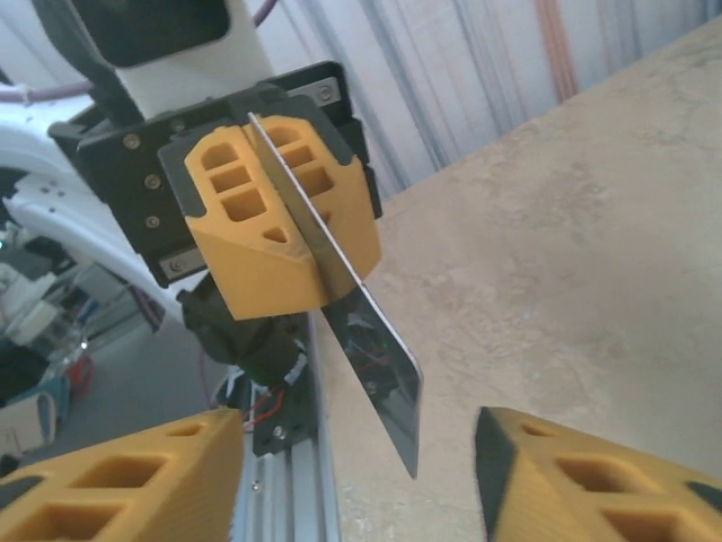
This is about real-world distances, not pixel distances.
distance from the spot at pixel (260, 359) to the spot at pixel (424, 72): 48.2 cm
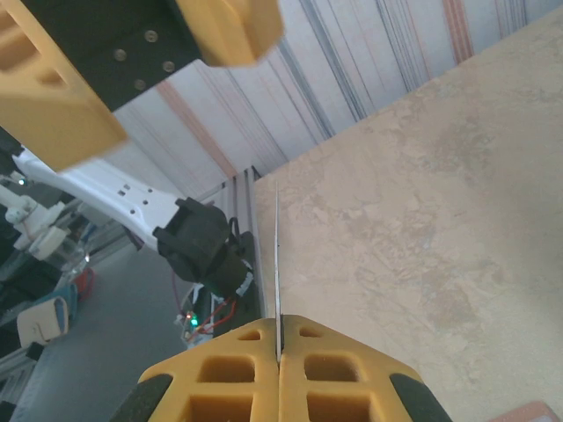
distance from the spot at pixel (282, 201) to the spot at pixel (326, 228): 12.7 cm
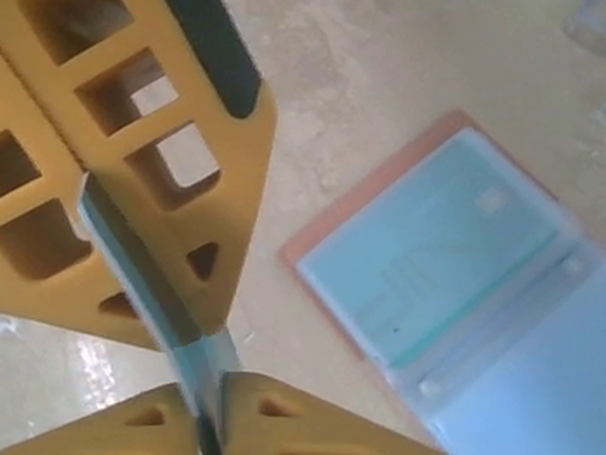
distance from the spot at pixel (440, 205) to the spot at pixel (276, 209): 7.0 cm
